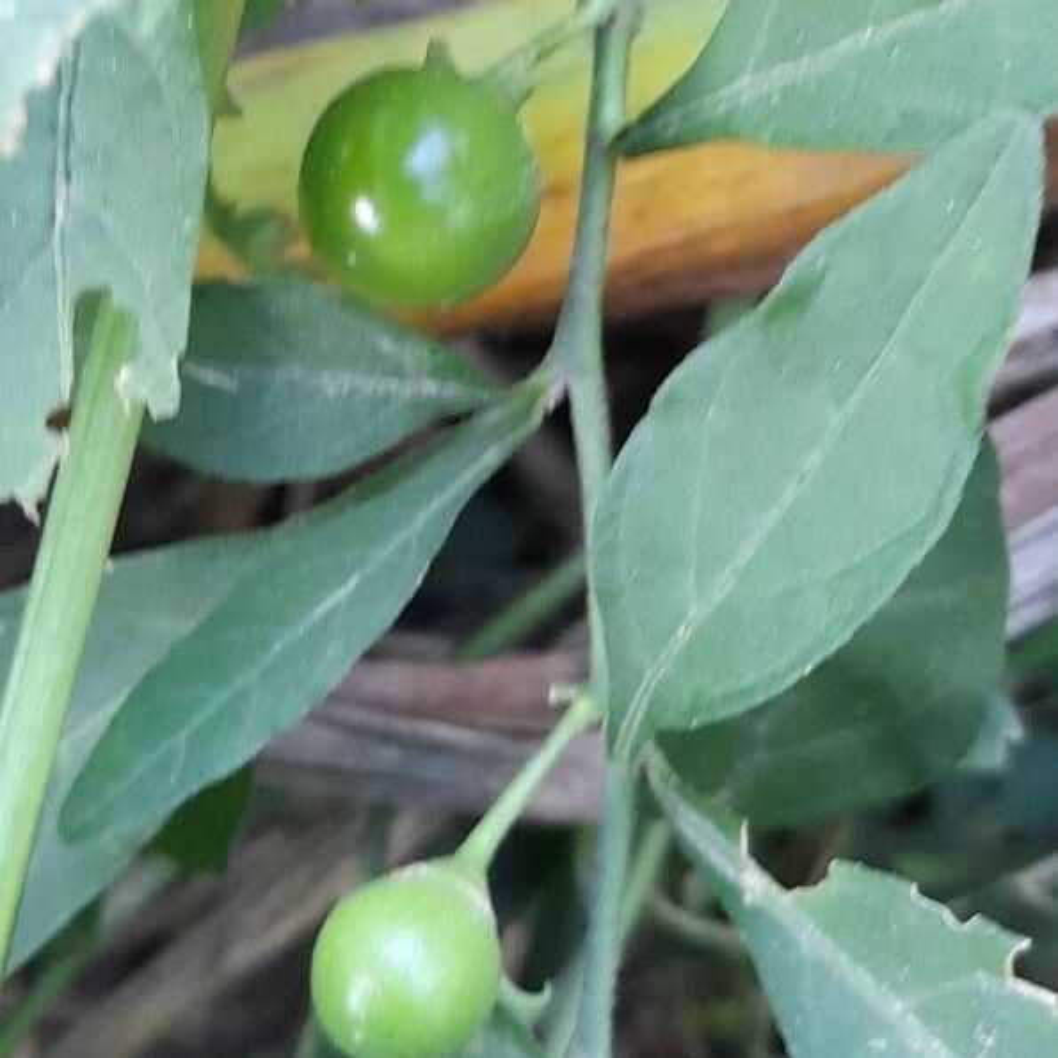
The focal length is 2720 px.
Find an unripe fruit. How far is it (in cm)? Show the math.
Location: (418, 185)
Edges: (370, 299), (464, 77)
Size in the image = sqrt((464 - 370)**2 + (299 - 77)**2) = 241 px
Real size ~ 1.4 cm
Distance = focal length * real size / size in the image = 2720 * 1.4 / 241 = 15.8 cm
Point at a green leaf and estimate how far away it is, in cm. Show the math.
Location: (811, 445)
Edges: (614, 738), (1030, 125)
Size in the image = sqrt((1030 - 614)**2 + (738 - 125)**2) = 741 px
Real size ~ 3.9 cm
Distance = focal length * real size / size in the image = 2720 * 3.9 / 741 = 14.3 cm
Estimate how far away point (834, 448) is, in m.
0.143
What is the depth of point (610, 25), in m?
0.161
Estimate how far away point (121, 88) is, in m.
0.141
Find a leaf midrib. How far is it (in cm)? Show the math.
Location: (799, 480)
Edges: (623, 747), (1012, 139)
Size in the image = sqrt((1012 - 623)**2 + (747 - 139)**2) = 722 px
Real size ~ 3.9 cm
Distance = focal length * real size / size in the image = 2720 * 3.9 / 722 = 14.7 cm
